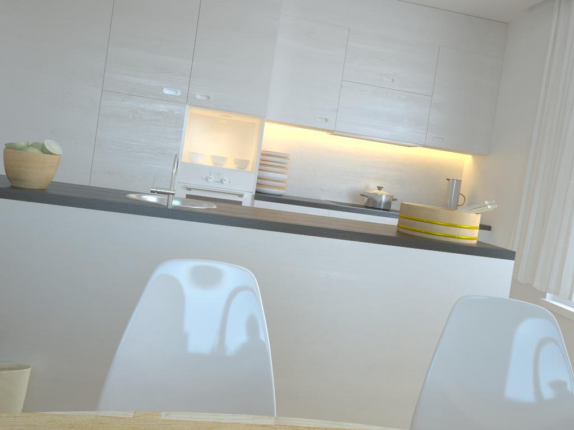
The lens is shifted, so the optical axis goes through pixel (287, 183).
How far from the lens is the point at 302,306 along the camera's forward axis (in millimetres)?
2039

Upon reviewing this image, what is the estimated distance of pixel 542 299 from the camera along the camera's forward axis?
3.37 m

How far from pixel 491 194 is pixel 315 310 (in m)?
2.73

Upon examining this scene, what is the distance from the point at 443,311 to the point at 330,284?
1.72 feet

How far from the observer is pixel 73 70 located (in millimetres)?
3531

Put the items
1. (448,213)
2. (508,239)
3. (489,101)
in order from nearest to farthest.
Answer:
(448,213), (508,239), (489,101)

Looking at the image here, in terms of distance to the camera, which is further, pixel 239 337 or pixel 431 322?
pixel 431 322

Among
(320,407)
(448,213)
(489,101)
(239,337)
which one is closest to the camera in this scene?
(239,337)

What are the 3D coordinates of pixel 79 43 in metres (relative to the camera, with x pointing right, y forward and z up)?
(-1.48, 3.53, 1.00)

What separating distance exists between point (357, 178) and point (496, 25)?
178 centimetres

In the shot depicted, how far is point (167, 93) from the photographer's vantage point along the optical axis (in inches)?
144

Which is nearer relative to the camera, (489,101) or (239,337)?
(239,337)

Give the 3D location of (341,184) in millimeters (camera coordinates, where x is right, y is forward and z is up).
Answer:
(492, 4516, -7)

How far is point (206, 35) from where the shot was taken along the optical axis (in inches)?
145

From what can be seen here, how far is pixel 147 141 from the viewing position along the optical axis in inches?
143

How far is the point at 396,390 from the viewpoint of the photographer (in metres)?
2.13

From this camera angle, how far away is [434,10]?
4179 millimetres

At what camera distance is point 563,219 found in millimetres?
3197

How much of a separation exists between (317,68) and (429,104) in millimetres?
1017

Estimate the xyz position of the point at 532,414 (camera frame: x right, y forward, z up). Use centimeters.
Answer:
(63, 127, -59)

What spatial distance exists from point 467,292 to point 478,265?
13 cm

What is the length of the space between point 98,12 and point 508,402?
346 centimetres
